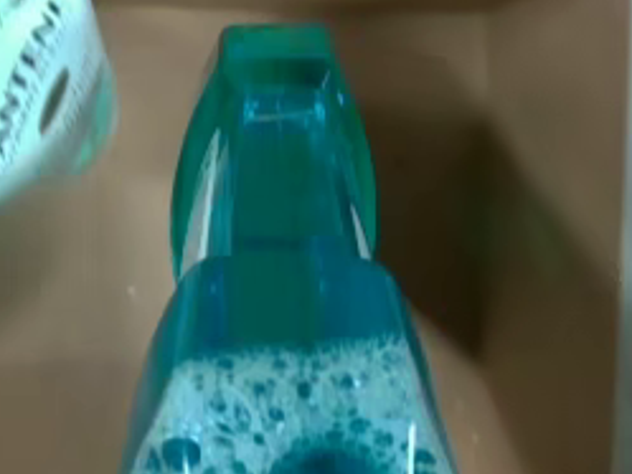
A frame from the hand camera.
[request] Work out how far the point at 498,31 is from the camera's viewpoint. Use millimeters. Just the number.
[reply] 287
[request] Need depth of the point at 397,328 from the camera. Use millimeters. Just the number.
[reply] 79
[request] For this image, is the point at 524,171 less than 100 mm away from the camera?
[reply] no
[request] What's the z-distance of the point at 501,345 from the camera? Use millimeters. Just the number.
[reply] 293
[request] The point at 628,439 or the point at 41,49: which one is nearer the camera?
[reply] point at 41,49
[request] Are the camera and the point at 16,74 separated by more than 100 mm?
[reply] yes
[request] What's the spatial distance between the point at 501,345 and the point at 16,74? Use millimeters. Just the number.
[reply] 209
